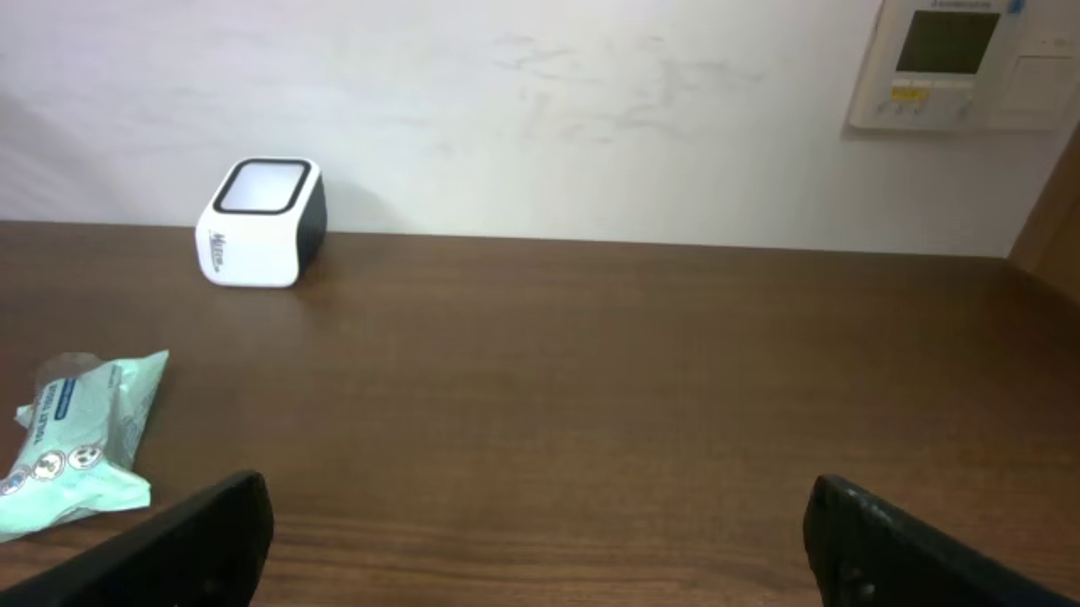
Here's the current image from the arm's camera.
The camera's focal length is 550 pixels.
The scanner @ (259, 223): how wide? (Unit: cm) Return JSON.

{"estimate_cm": 11.9}

